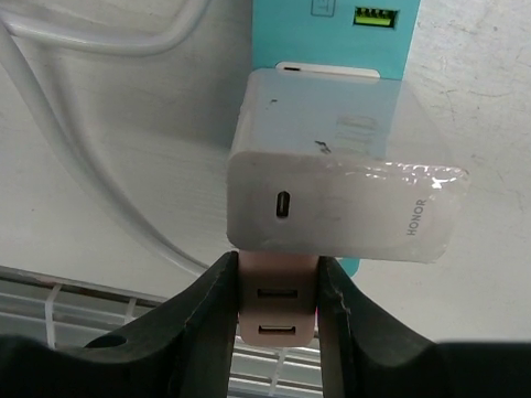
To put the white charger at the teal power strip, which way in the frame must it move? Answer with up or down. up
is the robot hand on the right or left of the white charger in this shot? left
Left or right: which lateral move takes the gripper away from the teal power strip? left
